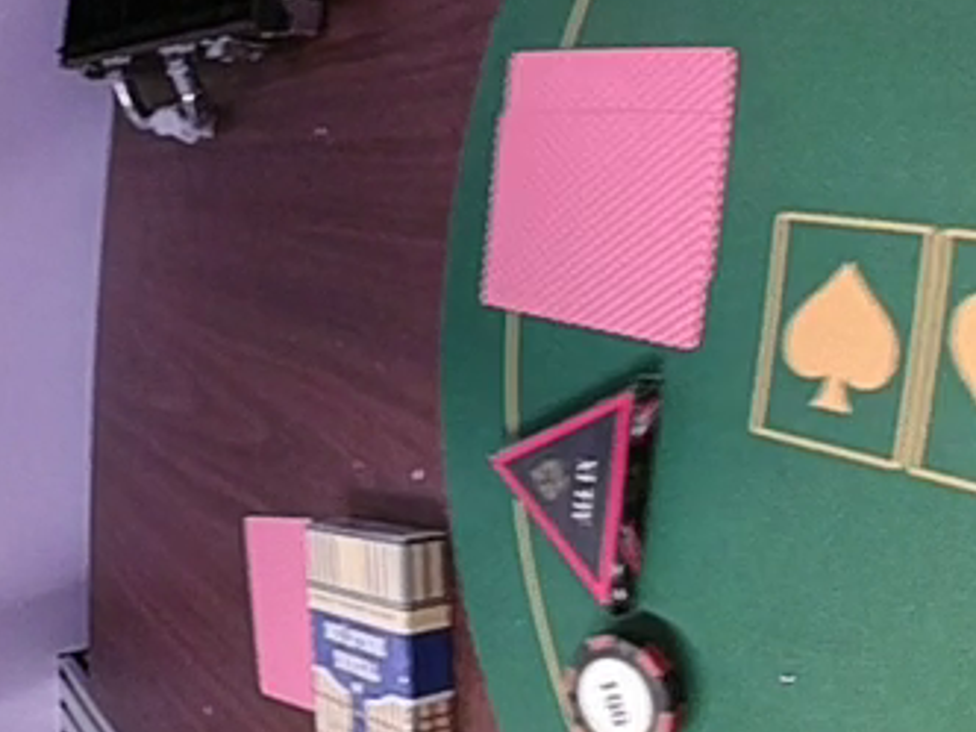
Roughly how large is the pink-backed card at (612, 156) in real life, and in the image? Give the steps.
Actual size ≈ 8.1 cm
Endpoints: (594, 327), (624, 49)
Apparent size = √((624 - 594)² + (327 - 49)²) = 280 px
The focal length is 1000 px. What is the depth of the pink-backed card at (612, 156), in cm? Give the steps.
Distance from the camera = focal length × actual size / apparent size = 1000 × 8.1 / 280 = 28.9 cm
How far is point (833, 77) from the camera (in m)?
0.22
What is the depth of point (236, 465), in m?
0.48
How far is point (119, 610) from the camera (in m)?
0.63
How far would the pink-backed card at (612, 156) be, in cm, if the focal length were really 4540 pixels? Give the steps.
Distance from the camera = focal length × actual size / apparent size = 4540 × 8.1 / 280 = 131.3 cm
